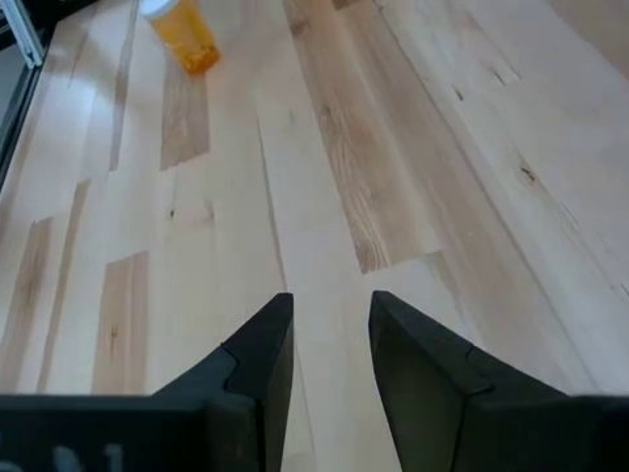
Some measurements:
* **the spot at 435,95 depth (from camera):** 29.1 cm
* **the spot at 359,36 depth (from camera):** 35.3 cm
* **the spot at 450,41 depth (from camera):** 31.4 cm
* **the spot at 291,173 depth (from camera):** 29.4 cm
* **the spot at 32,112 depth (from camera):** 47.9 cm
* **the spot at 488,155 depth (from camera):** 25.2 cm
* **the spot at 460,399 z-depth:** 6.1 cm
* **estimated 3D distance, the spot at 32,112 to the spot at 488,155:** 49.5 cm
